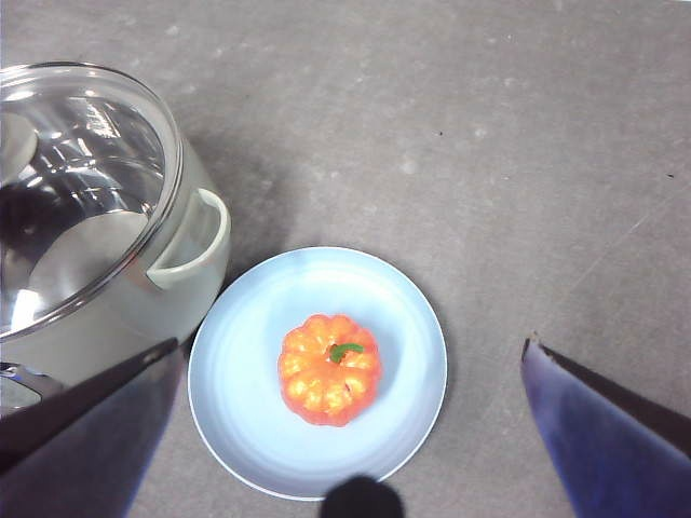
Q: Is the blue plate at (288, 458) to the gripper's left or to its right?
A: Left, that's it.
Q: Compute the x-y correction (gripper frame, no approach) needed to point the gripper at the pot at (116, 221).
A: The in-plane displacement from the gripper axis to the pot at (116, 221) amounts to 22.7 cm to the left and 6.5 cm down.
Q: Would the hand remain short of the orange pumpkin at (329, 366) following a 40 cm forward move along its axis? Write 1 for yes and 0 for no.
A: 0
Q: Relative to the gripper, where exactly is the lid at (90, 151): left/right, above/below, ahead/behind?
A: I'd say 23.0 cm to the left, 0.4 cm up and 31.7 cm forward.
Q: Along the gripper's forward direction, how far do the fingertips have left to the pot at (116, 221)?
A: Looks like 33.4 cm.
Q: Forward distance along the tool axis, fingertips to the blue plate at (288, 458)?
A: 17.1 cm more.
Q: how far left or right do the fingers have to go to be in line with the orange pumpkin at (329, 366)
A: Probably 1.7 cm to the left.
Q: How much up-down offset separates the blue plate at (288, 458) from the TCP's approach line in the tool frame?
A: A correction of 20.0 cm down.
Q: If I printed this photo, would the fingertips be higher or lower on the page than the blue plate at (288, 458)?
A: In the photo, the fingertips appear higher than the blue plate at (288, 458).
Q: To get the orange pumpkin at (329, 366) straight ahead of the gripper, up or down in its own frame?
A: To aim directly at the orange pumpkin at (329, 366), the end effector must shift, in its own frame, down.
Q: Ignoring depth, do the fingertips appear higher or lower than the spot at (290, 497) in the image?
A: The fingertips are higher in the image.
